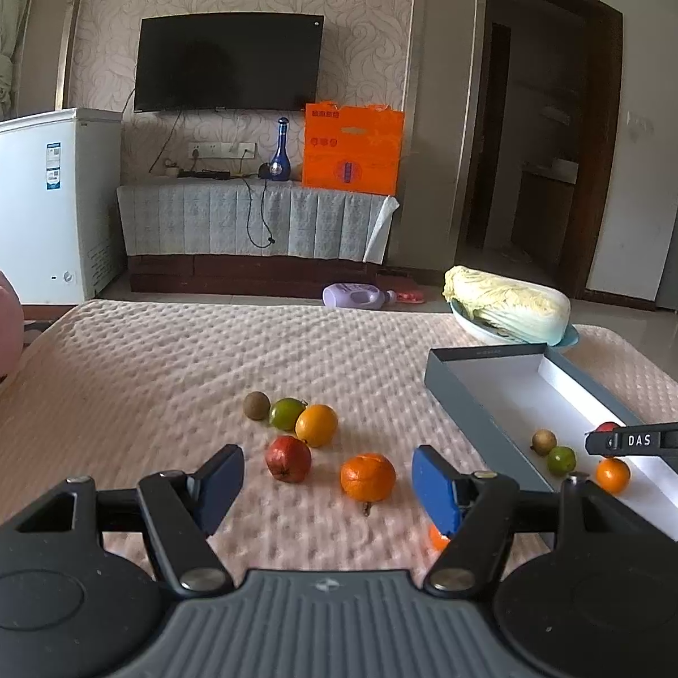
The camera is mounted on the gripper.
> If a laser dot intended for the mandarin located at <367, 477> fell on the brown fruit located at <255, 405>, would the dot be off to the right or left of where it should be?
left
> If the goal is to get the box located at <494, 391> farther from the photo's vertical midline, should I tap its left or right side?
left
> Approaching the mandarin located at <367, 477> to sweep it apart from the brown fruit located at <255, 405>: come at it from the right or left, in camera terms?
left
